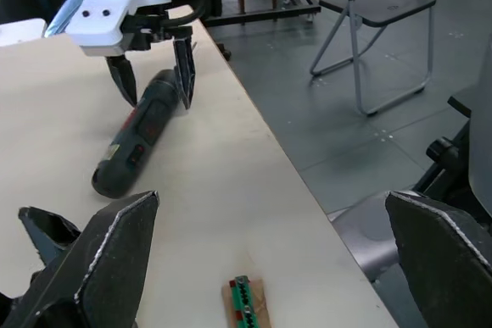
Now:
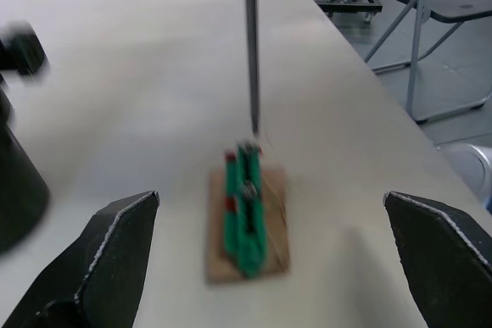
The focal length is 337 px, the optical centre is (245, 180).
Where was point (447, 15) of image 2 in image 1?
[376, 20]
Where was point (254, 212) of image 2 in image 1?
[252, 321]
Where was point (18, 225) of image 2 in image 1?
out of view
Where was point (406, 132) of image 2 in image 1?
[328, 238]
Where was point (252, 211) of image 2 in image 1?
[251, 320]
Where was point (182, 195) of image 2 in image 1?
[210, 308]
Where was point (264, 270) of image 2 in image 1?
out of view
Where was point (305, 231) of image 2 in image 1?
[279, 320]
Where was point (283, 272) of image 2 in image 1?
out of view
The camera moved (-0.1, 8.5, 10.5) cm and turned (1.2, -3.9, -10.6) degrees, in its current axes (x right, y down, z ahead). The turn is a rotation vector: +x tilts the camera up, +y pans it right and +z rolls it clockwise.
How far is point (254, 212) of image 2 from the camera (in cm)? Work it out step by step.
Same point in image 1: (252, 321)
Lens distortion: small
With the camera's turn undone = (252, 321) rotated by (-1.2, 3.9, 10.6) degrees = (248, 330)
Disparity in y = 330 - 212 = 118 px
Pixels from centre = 330 - 180 = 150 px
Depth = (focal length × move down - pixels from centre × move ahead) / disparity = (337 × 8.5 - 150 × 10.5) / 118 = (2864.5 - 1575) / 118 = 1289.5 / 118 = 10.9 cm
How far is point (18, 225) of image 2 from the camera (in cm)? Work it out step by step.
Same point in image 1: out of view, so can't triangulate
Estimated depth ≈ 11.3 cm
